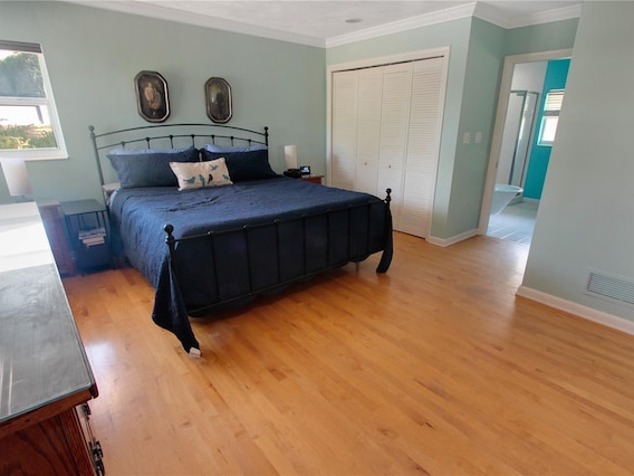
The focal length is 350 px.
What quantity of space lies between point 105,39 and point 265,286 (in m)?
2.77

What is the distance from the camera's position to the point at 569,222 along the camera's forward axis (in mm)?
2461

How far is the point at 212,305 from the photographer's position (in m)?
2.28

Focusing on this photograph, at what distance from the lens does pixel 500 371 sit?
1955mm

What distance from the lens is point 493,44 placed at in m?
3.53

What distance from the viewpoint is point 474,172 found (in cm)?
395

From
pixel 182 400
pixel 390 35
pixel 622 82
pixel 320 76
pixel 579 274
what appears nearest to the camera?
pixel 182 400

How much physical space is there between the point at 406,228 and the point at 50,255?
12.1 ft

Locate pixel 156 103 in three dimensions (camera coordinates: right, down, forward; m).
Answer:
(-1.65, -1.39, 3.62)

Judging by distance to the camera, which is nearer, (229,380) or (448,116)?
(229,380)

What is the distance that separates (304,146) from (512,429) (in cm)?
411

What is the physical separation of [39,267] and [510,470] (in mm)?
1947

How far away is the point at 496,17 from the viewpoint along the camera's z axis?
3373 mm

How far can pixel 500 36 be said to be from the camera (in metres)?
3.58

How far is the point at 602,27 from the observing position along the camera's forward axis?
83.4 inches

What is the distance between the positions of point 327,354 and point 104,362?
1.30 metres

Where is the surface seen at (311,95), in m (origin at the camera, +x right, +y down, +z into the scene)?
(-0.06, -1.96, 4.77)

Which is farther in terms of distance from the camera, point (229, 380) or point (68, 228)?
point (68, 228)

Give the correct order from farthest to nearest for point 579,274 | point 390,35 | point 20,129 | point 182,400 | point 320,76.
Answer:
point 320,76 → point 390,35 → point 20,129 → point 579,274 → point 182,400

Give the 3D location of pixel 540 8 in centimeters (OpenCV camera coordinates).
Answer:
(208, -213, 317)

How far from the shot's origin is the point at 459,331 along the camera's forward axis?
233 cm

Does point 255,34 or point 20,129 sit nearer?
point 20,129

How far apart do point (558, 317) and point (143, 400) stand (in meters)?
2.75
